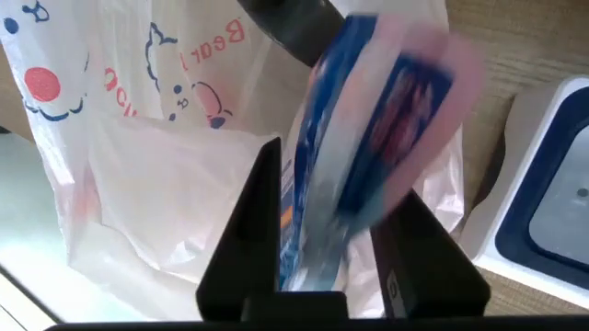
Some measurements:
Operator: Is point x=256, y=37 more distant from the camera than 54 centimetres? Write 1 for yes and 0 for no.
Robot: 0
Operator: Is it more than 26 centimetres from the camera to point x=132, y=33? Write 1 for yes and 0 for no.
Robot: 0
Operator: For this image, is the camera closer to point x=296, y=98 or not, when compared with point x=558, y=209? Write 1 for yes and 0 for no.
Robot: 0
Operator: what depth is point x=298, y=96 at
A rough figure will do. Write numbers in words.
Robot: twenty-five centimetres
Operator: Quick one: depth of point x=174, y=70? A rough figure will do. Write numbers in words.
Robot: twenty-two centimetres
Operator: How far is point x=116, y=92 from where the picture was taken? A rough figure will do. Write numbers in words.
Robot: nineteen centimetres
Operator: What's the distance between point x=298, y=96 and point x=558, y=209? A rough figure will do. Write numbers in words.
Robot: eighteen centimetres
